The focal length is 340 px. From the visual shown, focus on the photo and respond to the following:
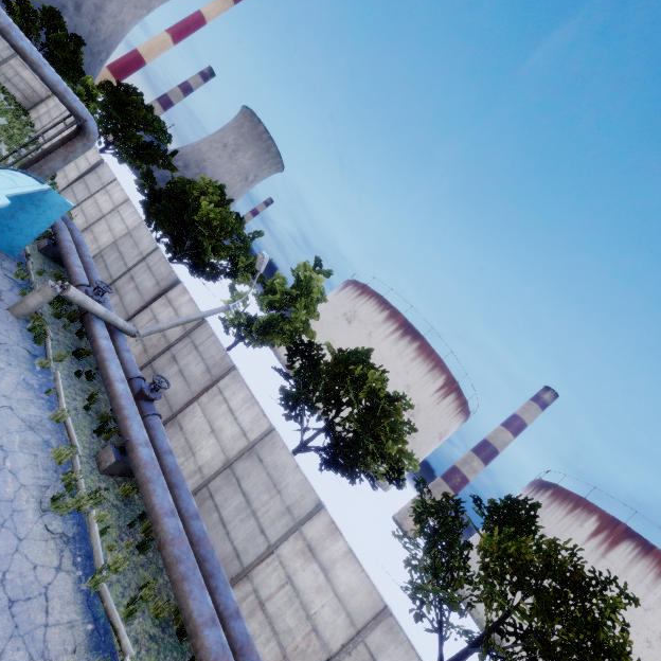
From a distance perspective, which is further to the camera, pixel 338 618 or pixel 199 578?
pixel 338 618

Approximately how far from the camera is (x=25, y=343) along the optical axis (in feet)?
32.1

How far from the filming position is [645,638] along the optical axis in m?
49.0

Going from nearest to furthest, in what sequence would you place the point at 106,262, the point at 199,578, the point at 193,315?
the point at 199,578
the point at 193,315
the point at 106,262

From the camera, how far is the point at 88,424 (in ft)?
32.0

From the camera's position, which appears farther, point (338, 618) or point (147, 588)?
point (338, 618)

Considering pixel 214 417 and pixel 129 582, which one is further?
pixel 214 417

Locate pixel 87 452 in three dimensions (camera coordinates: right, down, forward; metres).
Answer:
(-6.41, 3.23, 8.96)

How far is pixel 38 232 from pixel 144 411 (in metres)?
7.88

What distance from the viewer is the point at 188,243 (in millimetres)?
22392

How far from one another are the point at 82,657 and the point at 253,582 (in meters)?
4.60

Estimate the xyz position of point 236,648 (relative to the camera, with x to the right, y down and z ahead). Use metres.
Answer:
(-1.97, 6.71, 7.16)

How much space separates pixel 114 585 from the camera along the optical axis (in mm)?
7079

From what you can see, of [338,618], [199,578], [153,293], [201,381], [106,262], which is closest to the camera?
[199,578]

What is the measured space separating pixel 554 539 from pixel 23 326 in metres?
16.1

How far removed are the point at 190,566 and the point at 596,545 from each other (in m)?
77.6

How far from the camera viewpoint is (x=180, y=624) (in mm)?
7673

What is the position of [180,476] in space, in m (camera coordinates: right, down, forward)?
(-4.16, 4.05, 9.43)

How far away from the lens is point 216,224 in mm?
20951

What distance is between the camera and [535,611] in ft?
27.8

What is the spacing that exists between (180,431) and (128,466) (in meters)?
2.89

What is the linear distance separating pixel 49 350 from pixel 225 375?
5312 millimetres

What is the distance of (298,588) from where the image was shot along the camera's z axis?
915 centimetres
